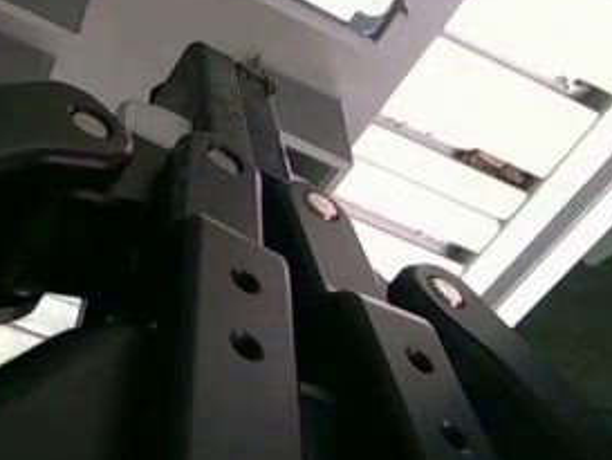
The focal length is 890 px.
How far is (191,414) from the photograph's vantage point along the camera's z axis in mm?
72

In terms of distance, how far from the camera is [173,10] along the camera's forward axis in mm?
283

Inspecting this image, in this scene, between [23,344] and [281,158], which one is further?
[23,344]

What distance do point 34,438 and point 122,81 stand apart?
241 millimetres

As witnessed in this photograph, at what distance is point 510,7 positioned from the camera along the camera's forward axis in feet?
0.988

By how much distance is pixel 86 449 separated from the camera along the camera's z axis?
0.073 m

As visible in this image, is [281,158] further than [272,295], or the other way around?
[281,158]

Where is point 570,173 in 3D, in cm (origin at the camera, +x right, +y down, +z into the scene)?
(9.6, -2.2, 34.7)

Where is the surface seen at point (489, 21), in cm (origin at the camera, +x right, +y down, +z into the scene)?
(6.0, -7.0, 30.3)

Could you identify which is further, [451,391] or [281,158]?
[281,158]

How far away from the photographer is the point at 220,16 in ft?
0.940

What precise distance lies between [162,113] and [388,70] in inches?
7.10

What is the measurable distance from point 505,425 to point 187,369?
0.047 m

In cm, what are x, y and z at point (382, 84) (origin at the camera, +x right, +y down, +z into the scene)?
(2.6, -5.0, 30.9)

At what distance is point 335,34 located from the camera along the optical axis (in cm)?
28.3

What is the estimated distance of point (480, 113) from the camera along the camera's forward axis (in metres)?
0.327

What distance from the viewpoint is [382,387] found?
92 mm

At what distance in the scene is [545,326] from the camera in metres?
1.576

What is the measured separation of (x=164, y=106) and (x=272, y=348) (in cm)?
7.2

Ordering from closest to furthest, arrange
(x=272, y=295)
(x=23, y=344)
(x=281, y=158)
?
(x=272, y=295)
(x=281, y=158)
(x=23, y=344)

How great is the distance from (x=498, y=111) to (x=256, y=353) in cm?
25.6

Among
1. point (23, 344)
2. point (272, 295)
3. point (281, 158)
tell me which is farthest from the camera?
point (23, 344)

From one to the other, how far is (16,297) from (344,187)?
243mm
